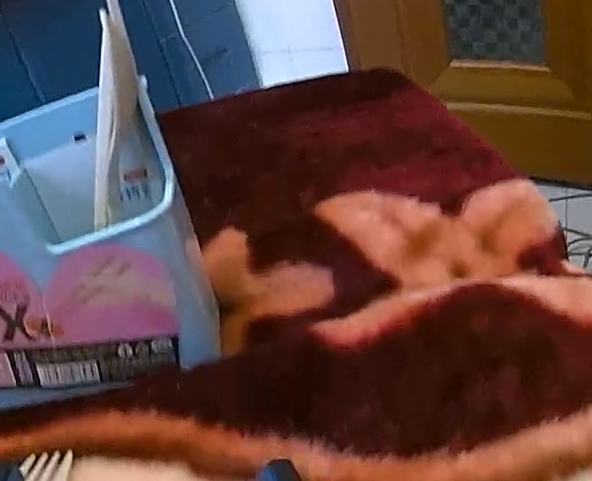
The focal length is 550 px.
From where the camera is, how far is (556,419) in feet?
0.548

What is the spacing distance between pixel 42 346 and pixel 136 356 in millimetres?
39

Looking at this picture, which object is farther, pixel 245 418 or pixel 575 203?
pixel 575 203

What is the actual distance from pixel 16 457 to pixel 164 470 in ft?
0.219

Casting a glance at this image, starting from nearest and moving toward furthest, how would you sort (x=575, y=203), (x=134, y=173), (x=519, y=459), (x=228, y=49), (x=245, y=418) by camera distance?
(x=519, y=459)
(x=245, y=418)
(x=134, y=173)
(x=575, y=203)
(x=228, y=49)

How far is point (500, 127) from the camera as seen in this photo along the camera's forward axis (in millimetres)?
1315

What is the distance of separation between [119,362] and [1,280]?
60 mm

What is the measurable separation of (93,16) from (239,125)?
77.2cm

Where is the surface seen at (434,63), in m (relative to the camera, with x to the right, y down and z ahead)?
(0.368, -0.448, 1.299)

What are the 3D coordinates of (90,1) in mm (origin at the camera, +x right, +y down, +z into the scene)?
(-382, -509, 988)

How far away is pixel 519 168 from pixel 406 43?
1.392ft

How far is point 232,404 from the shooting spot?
0.193m

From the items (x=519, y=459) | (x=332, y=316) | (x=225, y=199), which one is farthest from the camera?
(x=225, y=199)

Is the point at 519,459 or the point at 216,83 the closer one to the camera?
the point at 519,459

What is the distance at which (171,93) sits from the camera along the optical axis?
1242 mm

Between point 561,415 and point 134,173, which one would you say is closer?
point 561,415

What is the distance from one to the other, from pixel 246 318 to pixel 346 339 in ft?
0.216

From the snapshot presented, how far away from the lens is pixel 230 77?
145.3 centimetres

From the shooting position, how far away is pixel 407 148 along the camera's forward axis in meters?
0.339

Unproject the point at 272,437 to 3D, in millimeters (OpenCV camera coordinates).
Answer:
(-6, 67, 179)

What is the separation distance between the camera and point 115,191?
205 millimetres

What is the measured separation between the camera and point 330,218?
0.284m

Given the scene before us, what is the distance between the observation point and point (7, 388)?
7.97 inches
